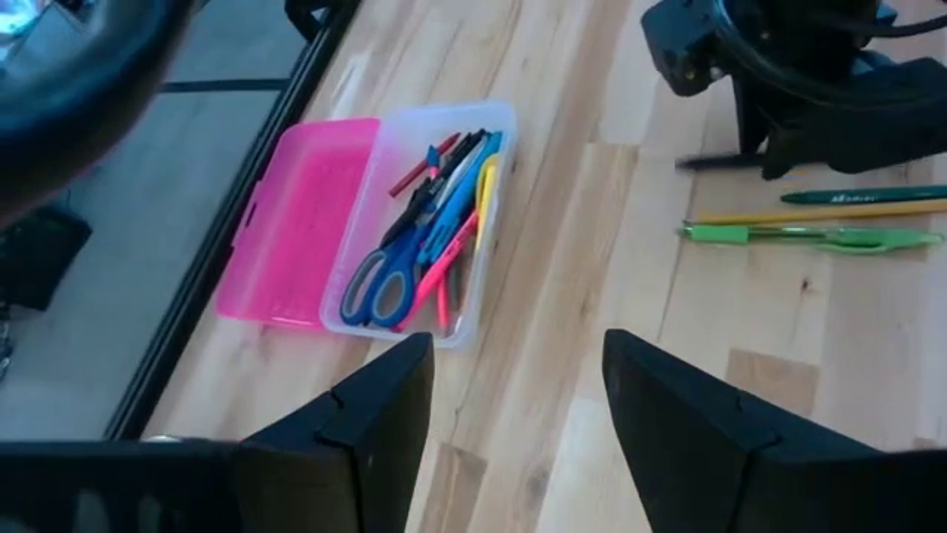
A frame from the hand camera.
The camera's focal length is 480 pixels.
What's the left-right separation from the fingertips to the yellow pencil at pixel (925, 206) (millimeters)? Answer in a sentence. To be in line with the yellow pencil at pixel (925, 206), the fingertips should slide 259 millimeters right.
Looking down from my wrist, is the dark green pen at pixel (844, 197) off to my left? No
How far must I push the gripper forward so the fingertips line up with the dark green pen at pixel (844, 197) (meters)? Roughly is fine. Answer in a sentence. Along the tool axis, the dark green pen at pixel (844, 197) sits beyond the tool tip by 0.21 meters.
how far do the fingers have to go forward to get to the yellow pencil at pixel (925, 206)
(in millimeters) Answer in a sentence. The approach depth from the fingertips to the yellow pencil at pixel (925, 206) is about 186 millimeters.
